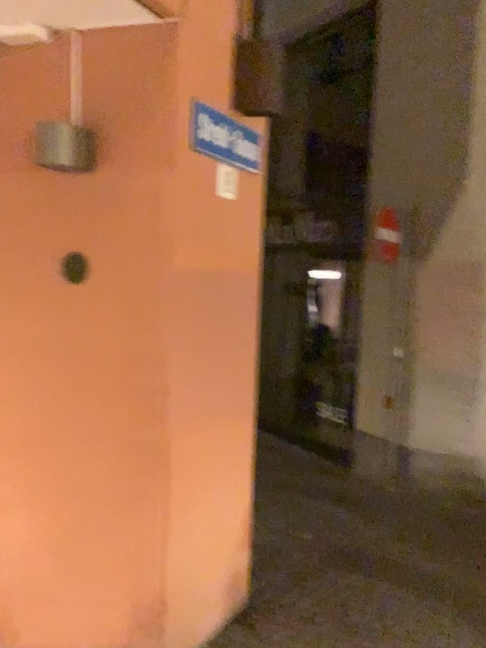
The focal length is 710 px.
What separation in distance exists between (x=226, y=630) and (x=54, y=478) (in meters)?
1.18

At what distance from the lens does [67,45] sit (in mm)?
3084

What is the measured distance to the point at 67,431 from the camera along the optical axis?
3.20m

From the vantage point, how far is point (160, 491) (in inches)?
119

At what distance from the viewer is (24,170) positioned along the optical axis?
3.27 meters

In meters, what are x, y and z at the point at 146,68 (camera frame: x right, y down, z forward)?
(-0.39, -1.05, 2.95)

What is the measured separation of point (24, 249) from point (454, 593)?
316 centimetres

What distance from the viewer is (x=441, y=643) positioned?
141 inches

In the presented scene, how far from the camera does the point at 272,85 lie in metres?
3.44

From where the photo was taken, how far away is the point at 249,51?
324cm

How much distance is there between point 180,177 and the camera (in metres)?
2.94

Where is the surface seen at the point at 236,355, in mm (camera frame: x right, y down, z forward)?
(-32, 158, 3491)

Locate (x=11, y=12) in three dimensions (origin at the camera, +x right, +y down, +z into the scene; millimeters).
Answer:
(-915, -1234, 2862)

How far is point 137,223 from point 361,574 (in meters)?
2.73

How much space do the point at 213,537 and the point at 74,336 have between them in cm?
116

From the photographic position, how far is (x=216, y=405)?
3.31 meters

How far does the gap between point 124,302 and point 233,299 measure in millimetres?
560

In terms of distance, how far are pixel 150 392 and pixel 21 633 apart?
1.38m
